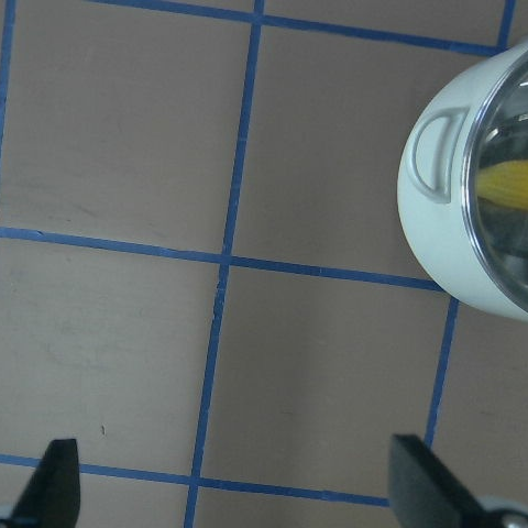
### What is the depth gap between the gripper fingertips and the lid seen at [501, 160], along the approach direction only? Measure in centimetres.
Around 30.5 cm forward.

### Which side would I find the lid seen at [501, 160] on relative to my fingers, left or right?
Going by the photo, right.

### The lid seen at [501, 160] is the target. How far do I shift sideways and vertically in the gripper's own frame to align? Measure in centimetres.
Move 26.5 cm right and 12.0 cm up.

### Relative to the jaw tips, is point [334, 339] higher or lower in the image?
In the image, point [334, 339] appears higher than the jaw tips.

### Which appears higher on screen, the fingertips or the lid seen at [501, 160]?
In the image, the lid seen at [501, 160] appears higher than the fingertips.

